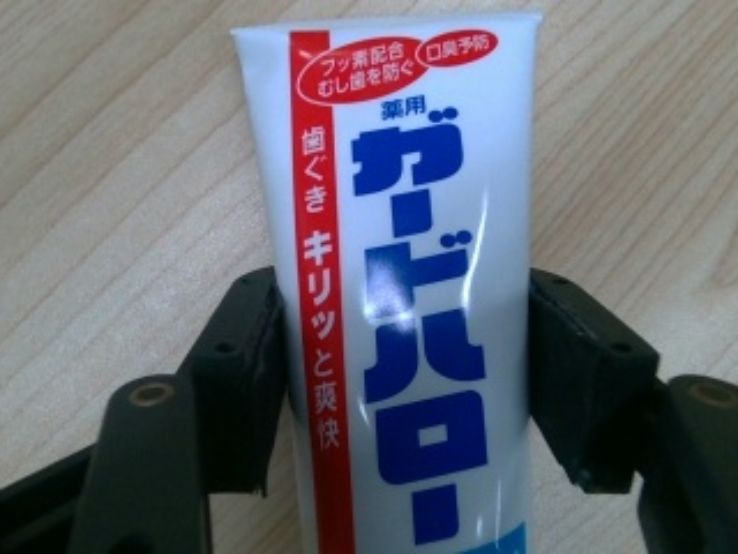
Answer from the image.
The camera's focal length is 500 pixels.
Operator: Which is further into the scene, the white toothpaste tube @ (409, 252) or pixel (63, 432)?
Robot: Pixel (63, 432)
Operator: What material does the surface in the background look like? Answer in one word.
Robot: Wood
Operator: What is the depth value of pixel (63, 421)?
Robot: 4.2 inches
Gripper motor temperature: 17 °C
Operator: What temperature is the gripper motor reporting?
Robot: The gripper motor is reporting 17 °C.
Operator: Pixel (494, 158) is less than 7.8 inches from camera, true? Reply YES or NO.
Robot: YES
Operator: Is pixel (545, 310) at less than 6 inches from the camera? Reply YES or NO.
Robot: YES
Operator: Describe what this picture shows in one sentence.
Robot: A white tube with blue and red Japanese lettering and labels sits between two black gripper fingers, above a light wood-grain surface.
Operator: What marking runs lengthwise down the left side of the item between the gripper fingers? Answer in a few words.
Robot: A red stripe with white Japanese text
